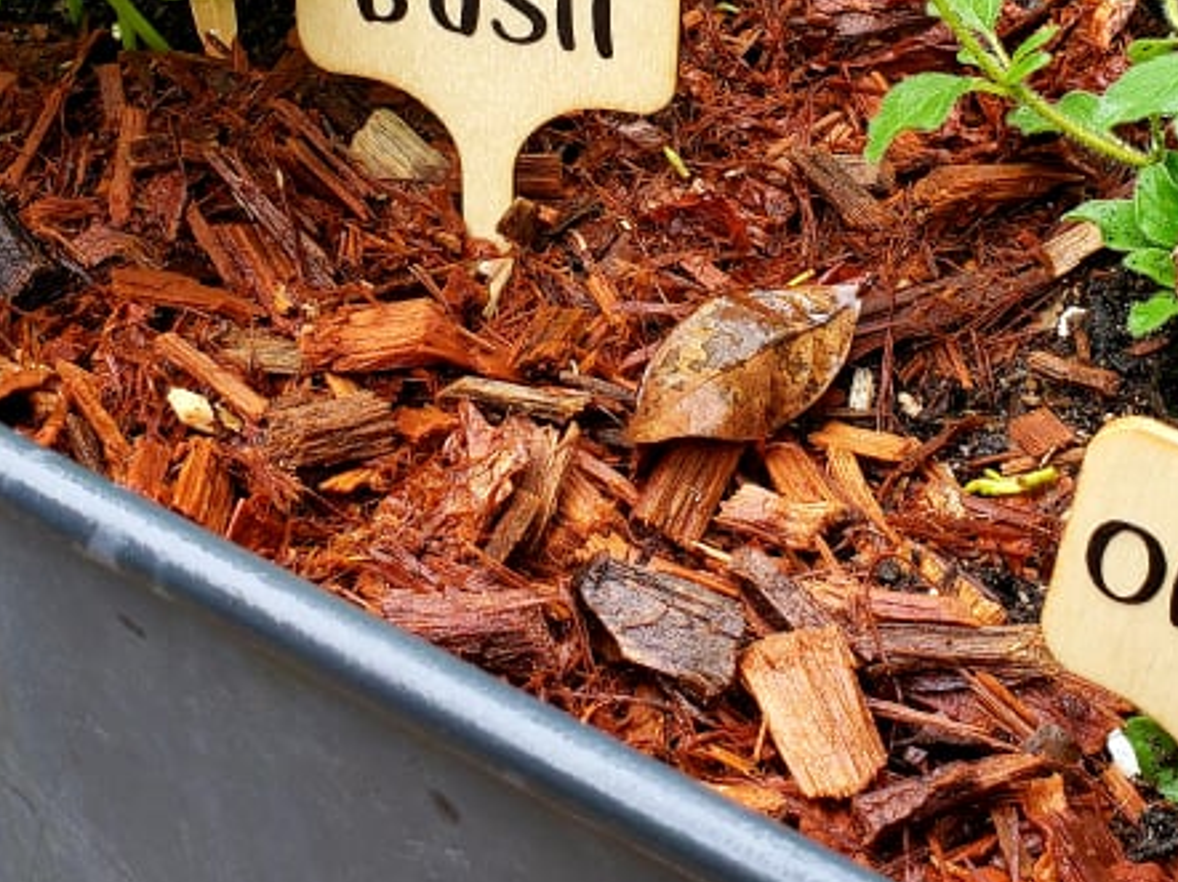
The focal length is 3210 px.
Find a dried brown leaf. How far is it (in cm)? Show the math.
Position in the image: (744, 366)
Opposite edges: (630, 427), (856, 307)
Span in the image = √((856 − 630)² + (427 − 307)²) = 256 px
Physical span ≈ 4.7 cm
Distance = focal length × physical span / span in the image = 3210 × 4.7 / 256 = 58.9 cm
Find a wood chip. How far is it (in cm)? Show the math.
Position in the image: (395, 339)
Opposite edges: (305, 337), (499, 355)
Span in the image = √((499 − 305)² + (355 − 337)²) = 195 px
Physical span ≈ 3.7 cm
Distance = focal length × physical span / span in the image = 3210 × 3.7 / 195 = 60.9 cm
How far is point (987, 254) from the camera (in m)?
0.620
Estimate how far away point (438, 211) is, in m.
0.632
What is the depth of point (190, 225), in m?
0.628
